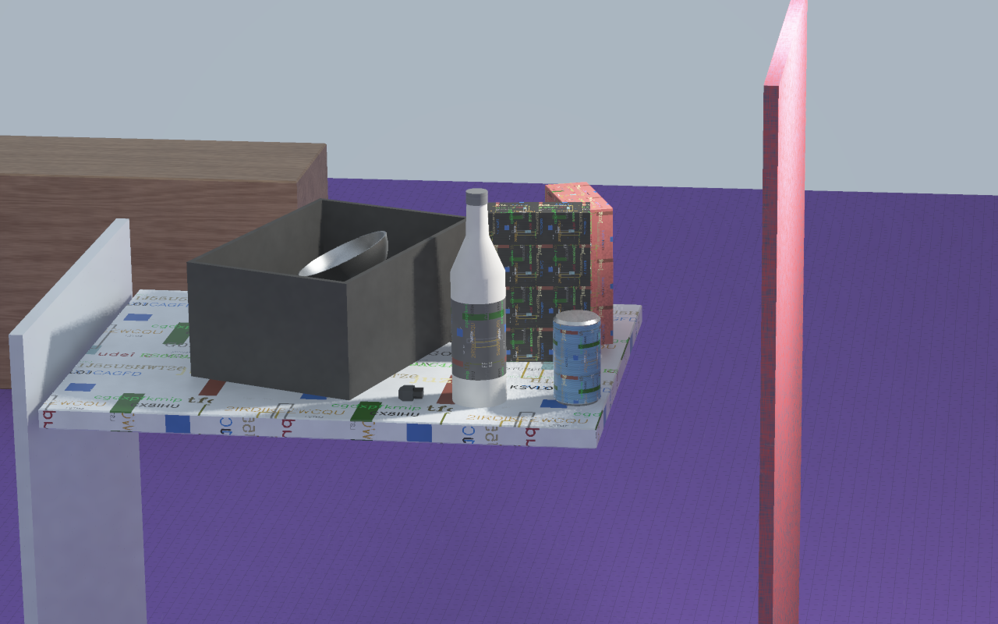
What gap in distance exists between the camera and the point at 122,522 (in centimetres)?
548.2

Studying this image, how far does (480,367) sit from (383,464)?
2667mm

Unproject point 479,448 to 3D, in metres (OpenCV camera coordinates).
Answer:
(-0.041, 0.295, 7.628)

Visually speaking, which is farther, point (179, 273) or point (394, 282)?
point (179, 273)

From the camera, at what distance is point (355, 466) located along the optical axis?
7532mm

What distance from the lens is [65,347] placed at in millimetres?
5118

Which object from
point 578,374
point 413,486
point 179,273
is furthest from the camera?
point 179,273

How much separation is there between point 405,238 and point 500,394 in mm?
444

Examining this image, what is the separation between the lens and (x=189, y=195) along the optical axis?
785.8 cm

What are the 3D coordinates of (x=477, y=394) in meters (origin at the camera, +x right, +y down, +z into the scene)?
(-0.030, 0.114, 4.905)

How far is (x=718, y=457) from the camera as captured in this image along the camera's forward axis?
24.793 ft

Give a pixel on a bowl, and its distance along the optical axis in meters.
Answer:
(349, 258), 5.224 meters

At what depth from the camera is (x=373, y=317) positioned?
4983mm

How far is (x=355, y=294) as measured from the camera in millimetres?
4925

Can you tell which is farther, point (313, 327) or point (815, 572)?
point (815, 572)

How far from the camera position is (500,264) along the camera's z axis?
4879 millimetres

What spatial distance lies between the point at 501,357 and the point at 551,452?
2.704 metres

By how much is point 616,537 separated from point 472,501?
36.3 cm

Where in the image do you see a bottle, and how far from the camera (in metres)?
(478, 313), 4.871 metres
